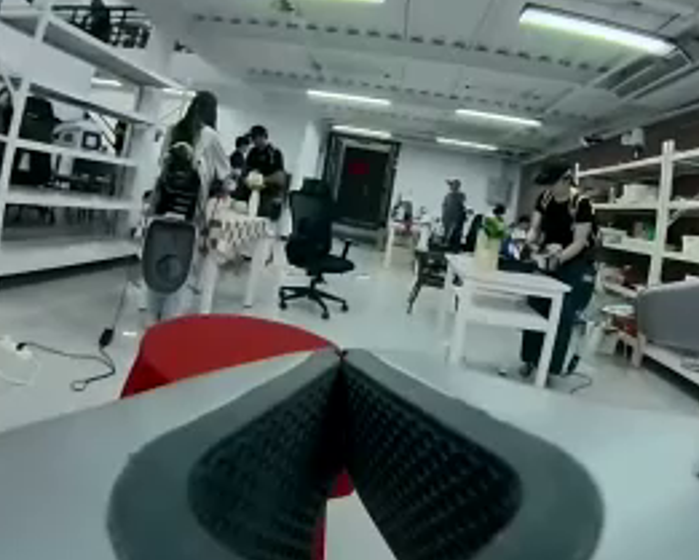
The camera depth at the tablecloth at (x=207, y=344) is 0.96 metres.
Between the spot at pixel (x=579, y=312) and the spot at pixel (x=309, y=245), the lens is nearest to the spot at pixel (x=579, y=312).
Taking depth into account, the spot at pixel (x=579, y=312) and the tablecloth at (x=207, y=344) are 2.38 metres apart.
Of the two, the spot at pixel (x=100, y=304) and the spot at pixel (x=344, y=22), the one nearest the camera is the spot at pixel (x=100, y=304).
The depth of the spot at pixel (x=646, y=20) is 2.34 metres.
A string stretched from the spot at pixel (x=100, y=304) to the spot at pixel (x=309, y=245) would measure 1.77 metres.
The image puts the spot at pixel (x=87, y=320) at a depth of 2.26 metres.
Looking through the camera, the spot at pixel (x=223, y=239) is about 2.49 metres away.
